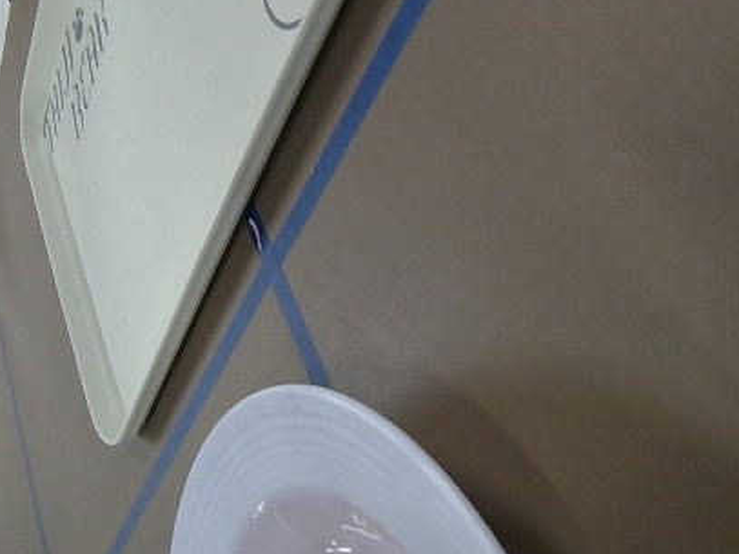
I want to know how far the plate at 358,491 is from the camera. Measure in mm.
212 mm
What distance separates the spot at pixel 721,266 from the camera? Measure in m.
0.163 m
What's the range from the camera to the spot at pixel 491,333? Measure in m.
0.217 m
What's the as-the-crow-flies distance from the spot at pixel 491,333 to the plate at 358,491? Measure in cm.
5.3 cm
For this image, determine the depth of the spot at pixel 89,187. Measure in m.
0.482 m
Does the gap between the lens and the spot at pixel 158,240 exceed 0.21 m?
Yes
